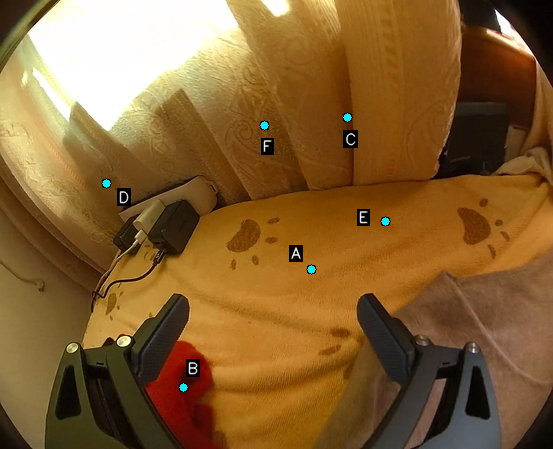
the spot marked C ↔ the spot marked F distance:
6.9 cm
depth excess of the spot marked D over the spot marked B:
17.2 cm
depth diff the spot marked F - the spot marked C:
2.5 cm
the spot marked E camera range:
15.2 cm
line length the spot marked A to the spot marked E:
7.1 cm
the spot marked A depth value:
15.4 cm
